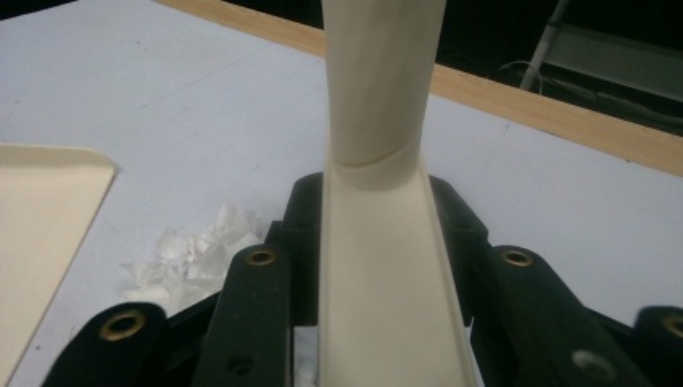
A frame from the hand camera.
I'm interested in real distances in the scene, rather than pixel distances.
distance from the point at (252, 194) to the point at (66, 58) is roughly 261 mm
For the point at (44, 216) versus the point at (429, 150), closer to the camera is the point at (44, 216).
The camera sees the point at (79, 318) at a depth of 150 mm.
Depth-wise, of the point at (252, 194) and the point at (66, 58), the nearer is the point at (252, 194).
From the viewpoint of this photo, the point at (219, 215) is 192 mm away.
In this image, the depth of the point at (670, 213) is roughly 204 mm.
